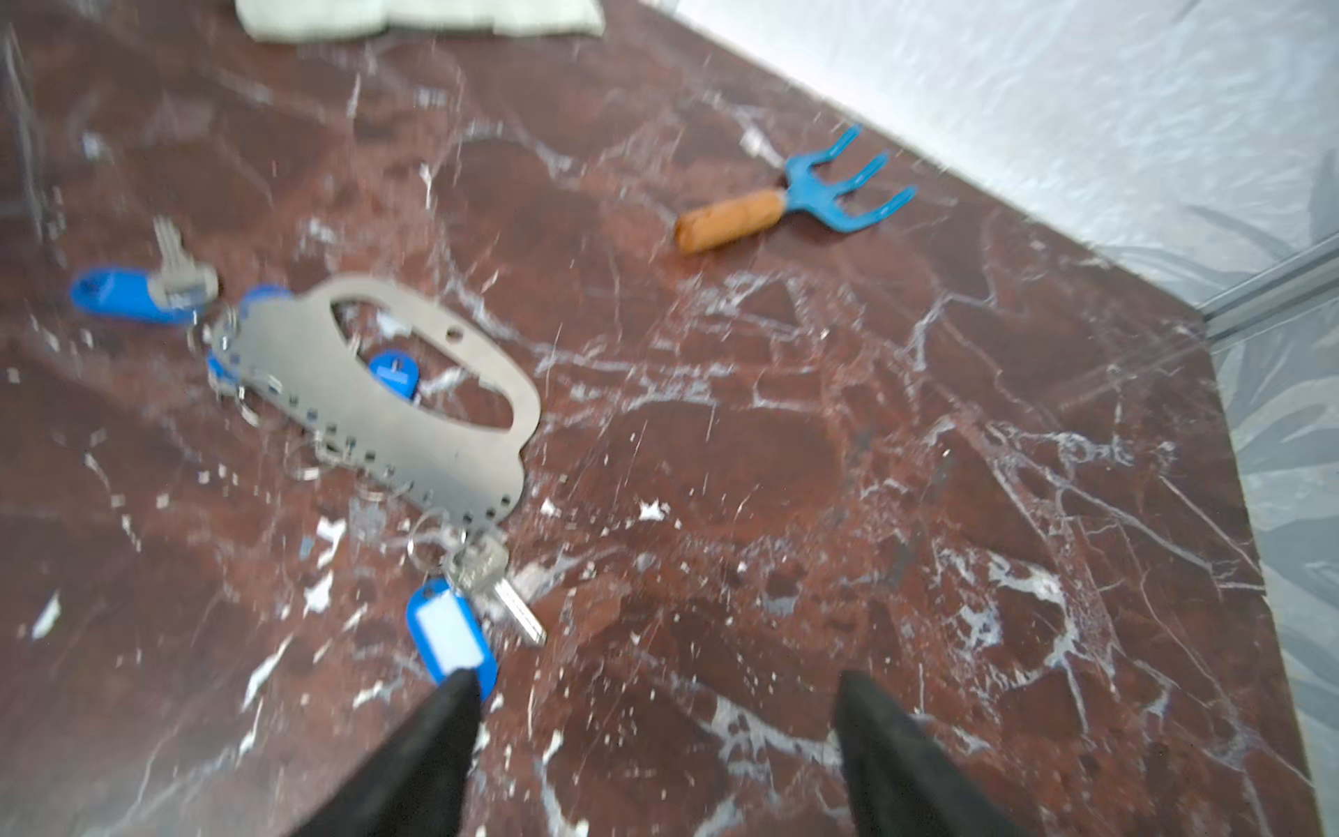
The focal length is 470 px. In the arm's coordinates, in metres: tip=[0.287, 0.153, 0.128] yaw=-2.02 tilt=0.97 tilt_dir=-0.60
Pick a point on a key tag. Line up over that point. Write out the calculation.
Key tag: at (443, 626)
Spot straight below the gripper: (595, 689)
Gap right in the image ≈ -0.064 m
Gap up in the image ≈ 0.020 m
Image right, in the arm's axes = (cos(yaw), sin(yaw)) = (cos(-2.02), sin(-2.02)) = (-0.434, -0.901)
Image up, in the arm's axes = (-sin(yaw), cos(yaw)) = (0.901, -0.434)
Move = gap right × image right + gap up × image up = -0.064 × (-0.434, -0.901) + 0.020 × (0.901, -0.434) = (0.046, 0.049) m
Goal = tip + move = (0.287, 0.153) + (0.046, 0.049) = (0.333, 0.202) m
Distance to move = √(0.046² + 0.049²) = 0.067 m
Lined up already (within 0.02 m)? 0.067 ≥ 0.02, so no
